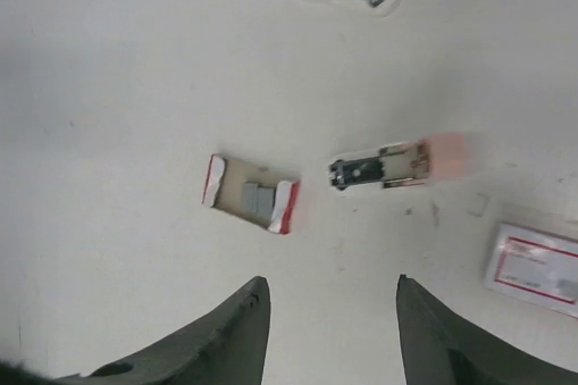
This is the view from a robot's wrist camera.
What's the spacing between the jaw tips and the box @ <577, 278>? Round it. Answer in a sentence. Measured from the fingertips, the box @ <577, 278> is 15 cm away.
